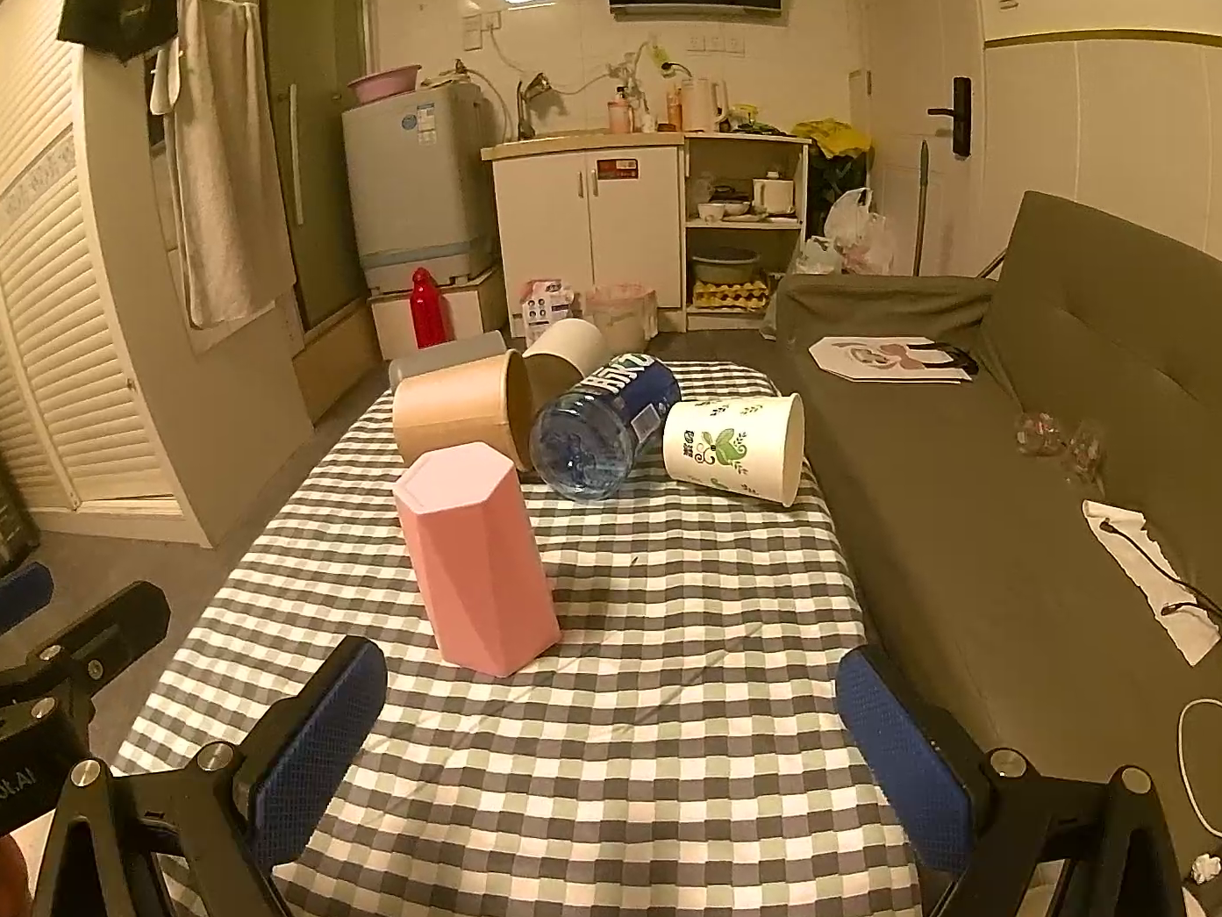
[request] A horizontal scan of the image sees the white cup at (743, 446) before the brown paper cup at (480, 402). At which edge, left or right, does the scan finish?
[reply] left
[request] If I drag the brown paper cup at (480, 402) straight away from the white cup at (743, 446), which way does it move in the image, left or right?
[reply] left
